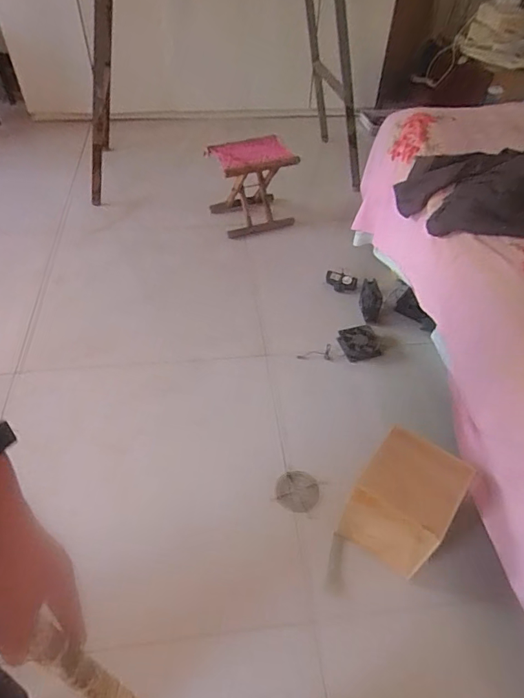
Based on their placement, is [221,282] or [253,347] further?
[221,282]

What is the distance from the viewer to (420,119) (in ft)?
4.47

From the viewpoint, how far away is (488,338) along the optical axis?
3.525 feet

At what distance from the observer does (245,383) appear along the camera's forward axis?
140.2 cm

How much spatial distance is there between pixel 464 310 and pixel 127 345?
1040mm

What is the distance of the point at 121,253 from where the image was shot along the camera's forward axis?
1943 millimetres

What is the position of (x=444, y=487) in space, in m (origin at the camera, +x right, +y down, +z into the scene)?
(0.361, 0.274, 0.904)

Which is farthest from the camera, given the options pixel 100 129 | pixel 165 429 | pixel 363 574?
pixel 100 129

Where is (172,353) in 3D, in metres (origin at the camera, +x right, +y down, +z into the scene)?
(-0.291, 0.015, 1.489)

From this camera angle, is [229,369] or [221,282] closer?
[229,369]

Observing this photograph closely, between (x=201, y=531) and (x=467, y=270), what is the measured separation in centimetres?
91.3

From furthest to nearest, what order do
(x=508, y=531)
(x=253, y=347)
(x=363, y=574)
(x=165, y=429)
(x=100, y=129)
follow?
(x=100, y=129) → (x=253, y=347) → (x=165, y=429) → (x=363, y=574) → (x=508, y=531)

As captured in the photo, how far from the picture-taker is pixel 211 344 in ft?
5.03

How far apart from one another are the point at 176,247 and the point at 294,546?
1.32 metres

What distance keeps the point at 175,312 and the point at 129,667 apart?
3.629ft

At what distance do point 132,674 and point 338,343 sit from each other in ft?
3.35

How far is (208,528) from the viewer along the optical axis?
1140 millimetres

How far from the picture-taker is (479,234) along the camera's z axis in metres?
1.06

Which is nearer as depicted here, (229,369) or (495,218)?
(495,218)

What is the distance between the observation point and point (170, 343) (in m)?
1.53

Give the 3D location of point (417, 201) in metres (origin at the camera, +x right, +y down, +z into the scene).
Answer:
(0.412, -0.391, 1.232)

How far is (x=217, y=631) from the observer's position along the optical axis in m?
0.96

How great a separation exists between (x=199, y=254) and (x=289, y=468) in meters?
1.02
